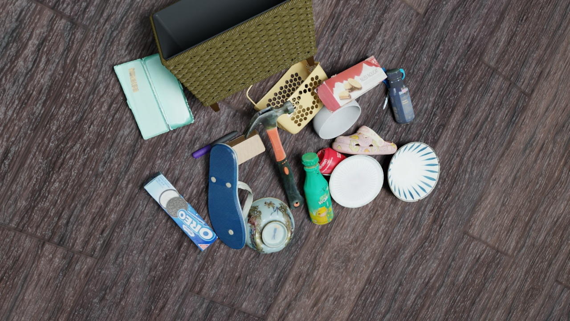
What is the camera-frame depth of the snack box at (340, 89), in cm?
105.5
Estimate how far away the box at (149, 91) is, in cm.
99.7
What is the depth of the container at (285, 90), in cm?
104.5
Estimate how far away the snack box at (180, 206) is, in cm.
104.6
